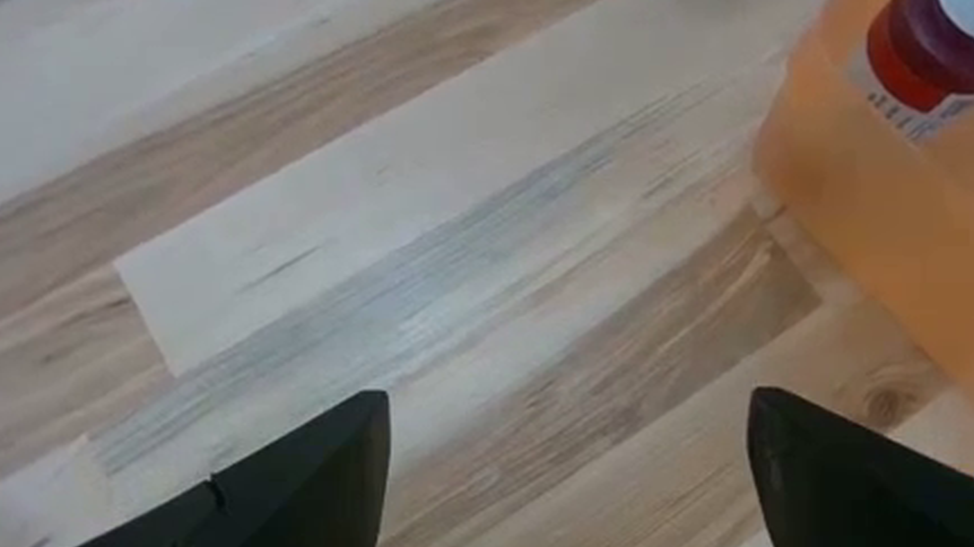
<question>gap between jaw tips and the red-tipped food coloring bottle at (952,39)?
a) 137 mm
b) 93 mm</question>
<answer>a)</answer>
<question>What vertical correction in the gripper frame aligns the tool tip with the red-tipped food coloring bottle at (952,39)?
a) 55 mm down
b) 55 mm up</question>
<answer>b)</answer>
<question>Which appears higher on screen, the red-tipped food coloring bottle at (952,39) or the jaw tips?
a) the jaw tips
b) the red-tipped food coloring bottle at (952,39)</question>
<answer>b)</answer>
